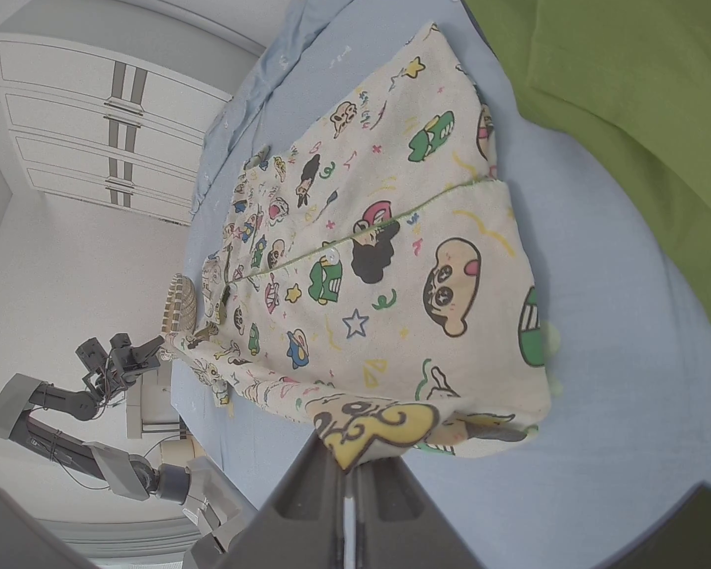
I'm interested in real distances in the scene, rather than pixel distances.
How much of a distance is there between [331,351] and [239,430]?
267 millimetres

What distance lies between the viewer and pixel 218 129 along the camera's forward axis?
32.81 inches

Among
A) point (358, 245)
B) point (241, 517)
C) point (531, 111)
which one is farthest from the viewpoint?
point (241, 517)

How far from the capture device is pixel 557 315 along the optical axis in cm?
10.8

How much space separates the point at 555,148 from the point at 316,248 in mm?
206

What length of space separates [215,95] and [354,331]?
1.499 metres

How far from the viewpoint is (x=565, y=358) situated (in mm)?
101

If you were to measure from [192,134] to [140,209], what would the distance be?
3.730 ft

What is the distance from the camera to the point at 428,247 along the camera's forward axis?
0.154 m

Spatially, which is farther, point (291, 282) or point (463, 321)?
point (291, 282)

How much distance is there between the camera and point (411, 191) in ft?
0.584

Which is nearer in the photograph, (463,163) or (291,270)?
(463,163)

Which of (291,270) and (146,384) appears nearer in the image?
(291,270)

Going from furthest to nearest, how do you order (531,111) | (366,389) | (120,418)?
(120,418), (366,389), (531,111)

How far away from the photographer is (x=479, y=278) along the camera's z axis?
0.404ft

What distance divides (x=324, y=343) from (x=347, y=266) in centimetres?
6.9

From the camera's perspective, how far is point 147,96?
2.969 ft

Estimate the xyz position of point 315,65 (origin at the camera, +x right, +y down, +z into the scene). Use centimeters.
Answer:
(-7.1, -41.9, 39.7)

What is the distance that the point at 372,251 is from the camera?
7.63 inches

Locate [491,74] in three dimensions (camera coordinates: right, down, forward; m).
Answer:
(0.106, -0.161, 0.150)

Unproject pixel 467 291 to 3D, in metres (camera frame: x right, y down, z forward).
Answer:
(0.058, 0.004, 0.126)

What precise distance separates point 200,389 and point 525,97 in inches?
29.32

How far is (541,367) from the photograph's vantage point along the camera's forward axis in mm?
105
